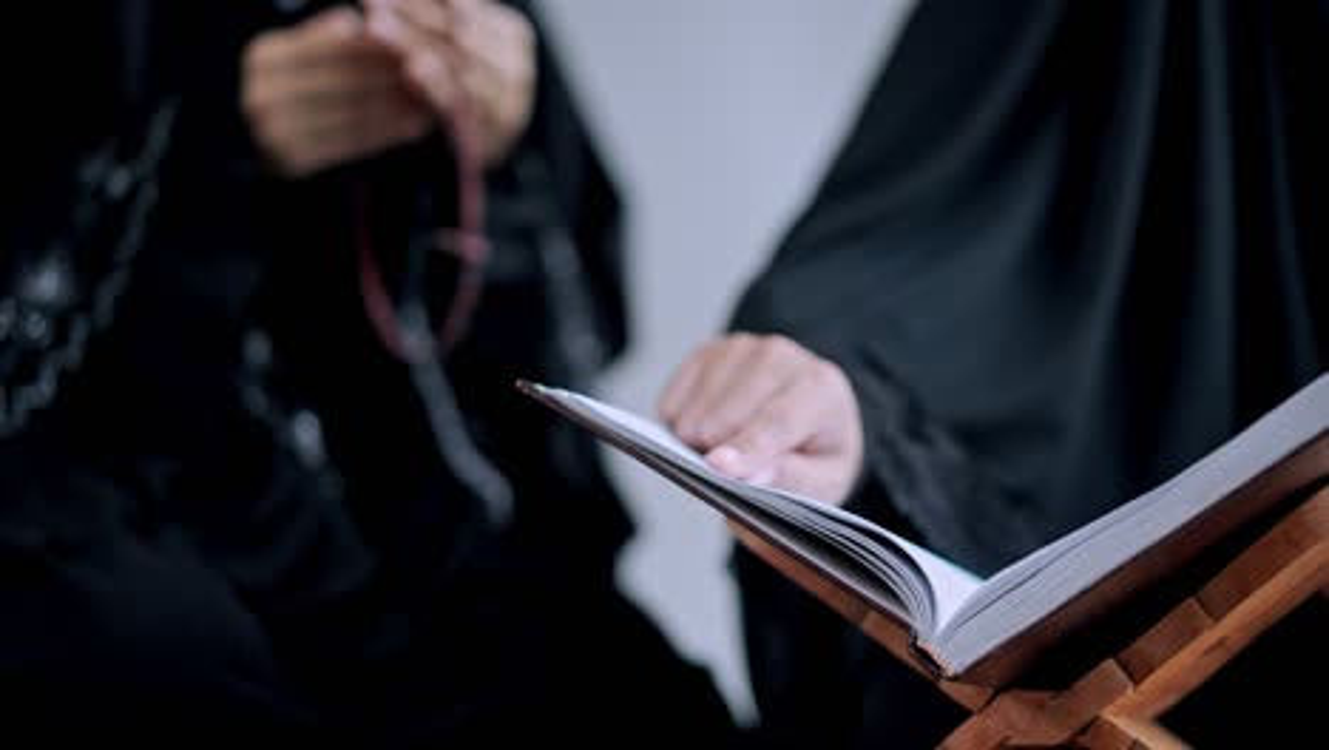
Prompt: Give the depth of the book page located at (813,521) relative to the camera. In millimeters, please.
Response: approximately 744 millimeters

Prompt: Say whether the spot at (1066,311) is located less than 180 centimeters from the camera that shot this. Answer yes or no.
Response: yes

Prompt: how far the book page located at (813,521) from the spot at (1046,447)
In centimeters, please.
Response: approximately 27.5 centimeters

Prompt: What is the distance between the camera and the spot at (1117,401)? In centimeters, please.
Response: approximately 100.8 centimeters

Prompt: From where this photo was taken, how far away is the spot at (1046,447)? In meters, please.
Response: approximately 0.990 meters

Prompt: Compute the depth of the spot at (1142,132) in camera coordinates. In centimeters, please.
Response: approximately 99.5 centimeters

